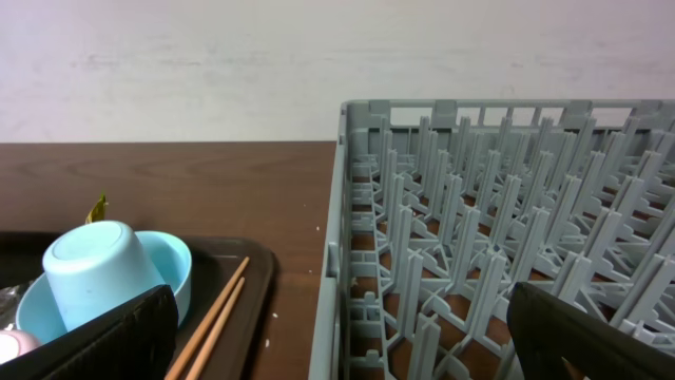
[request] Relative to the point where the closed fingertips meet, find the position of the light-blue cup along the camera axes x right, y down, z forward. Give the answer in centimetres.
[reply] [-15.5, 1.6, 13.7]
